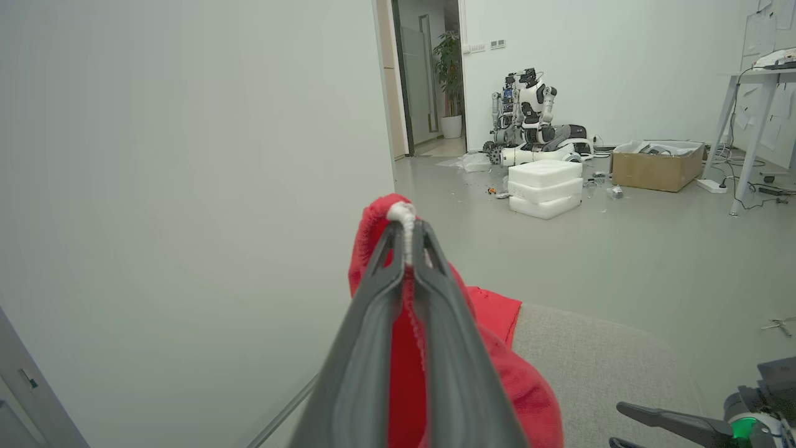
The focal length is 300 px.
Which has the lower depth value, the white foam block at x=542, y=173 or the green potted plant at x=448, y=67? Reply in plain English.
Of the white foam block at x=542, y=173 and the green potted plant at x=448, y=67, nearest the camera position is the white foam block.

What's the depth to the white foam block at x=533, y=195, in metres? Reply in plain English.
In this image, the depth of the white foam block at x=533, y=195 is roughly 1.883m.

